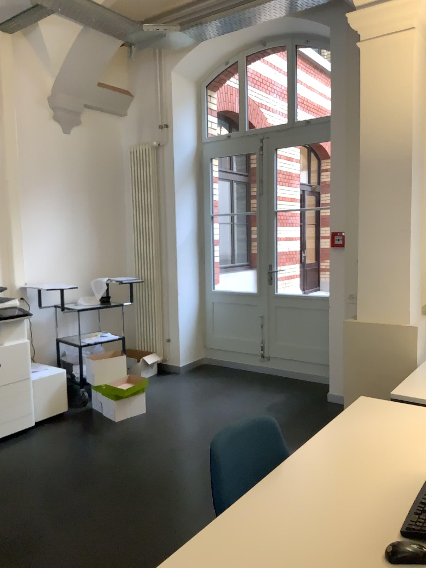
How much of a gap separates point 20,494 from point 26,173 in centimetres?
312

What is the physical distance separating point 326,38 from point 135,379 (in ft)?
11.2

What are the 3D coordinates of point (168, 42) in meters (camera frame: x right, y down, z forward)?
(-0.42, -2.27, 4.59)

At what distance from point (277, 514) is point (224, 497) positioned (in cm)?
24

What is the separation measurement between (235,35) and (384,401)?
3493 millimetres

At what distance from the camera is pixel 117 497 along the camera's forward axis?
9.31 ft

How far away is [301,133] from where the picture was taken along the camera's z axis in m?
4.54

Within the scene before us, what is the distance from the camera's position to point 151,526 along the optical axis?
256 cm

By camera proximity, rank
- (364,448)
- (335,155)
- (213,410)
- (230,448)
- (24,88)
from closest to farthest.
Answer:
1. (230,448)
2. (364,448)
3. (335,155)
4. (213,410)
5. (24,88)

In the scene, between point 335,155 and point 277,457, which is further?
point 335,155

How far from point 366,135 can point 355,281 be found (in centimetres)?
96

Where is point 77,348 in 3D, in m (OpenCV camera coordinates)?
(-1.32, 0.69, 4.66)

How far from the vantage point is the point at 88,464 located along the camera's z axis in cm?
327

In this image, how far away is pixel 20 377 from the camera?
381 cm

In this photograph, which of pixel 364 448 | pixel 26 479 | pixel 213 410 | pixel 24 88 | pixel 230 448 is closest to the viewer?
pixel 230 448

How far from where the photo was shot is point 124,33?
4.38m

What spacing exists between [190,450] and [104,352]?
4.77 feet

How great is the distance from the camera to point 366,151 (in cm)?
312

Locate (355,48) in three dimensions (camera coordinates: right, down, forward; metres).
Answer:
(0.93, -1.50, 3.11)

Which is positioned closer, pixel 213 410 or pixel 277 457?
pixel 277 457

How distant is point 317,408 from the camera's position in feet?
13.8

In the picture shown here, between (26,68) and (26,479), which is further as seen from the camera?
(26,68)

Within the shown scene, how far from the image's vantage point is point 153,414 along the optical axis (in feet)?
13.7
